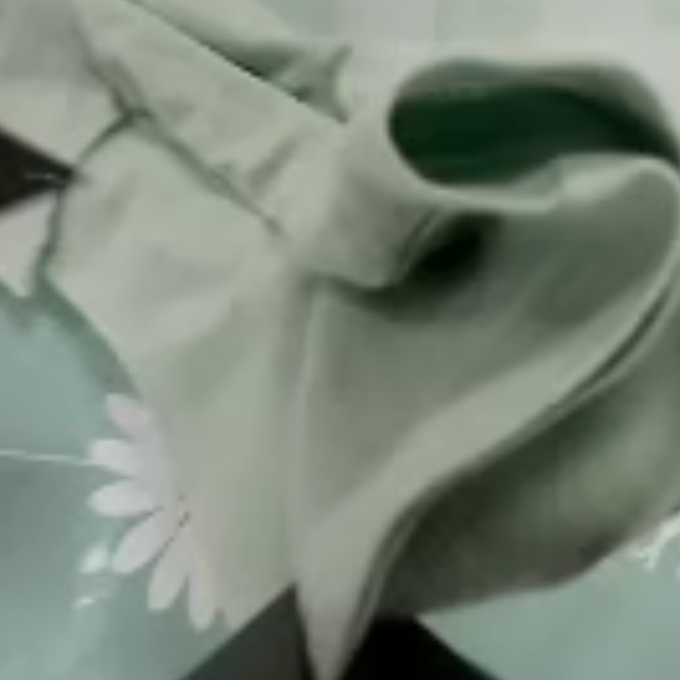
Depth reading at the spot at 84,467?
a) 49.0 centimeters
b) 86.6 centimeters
a
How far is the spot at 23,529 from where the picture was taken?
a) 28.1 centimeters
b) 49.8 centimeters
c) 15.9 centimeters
b
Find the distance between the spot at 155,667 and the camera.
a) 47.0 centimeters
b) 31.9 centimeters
a
